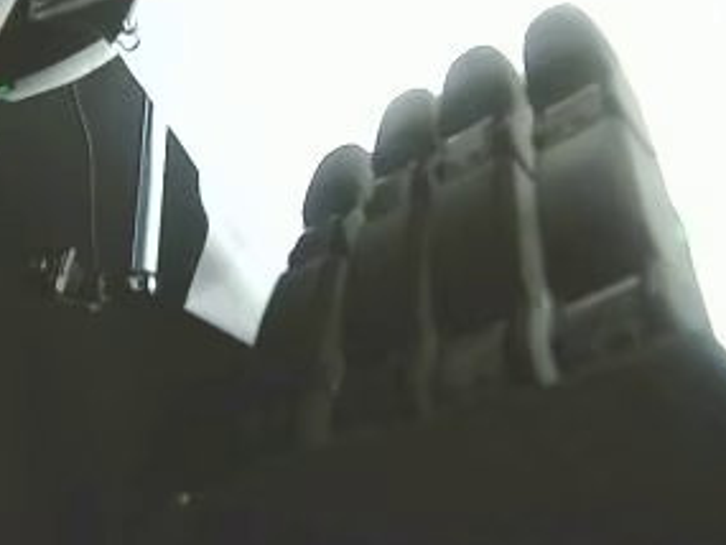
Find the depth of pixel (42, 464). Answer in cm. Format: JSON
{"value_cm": 84.1}

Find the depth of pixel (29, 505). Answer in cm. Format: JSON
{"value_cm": 85.1}

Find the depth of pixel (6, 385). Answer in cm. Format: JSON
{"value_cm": 79.1}

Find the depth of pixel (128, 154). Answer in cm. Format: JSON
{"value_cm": 71.6}

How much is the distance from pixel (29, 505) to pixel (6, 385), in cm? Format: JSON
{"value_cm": 14.3}

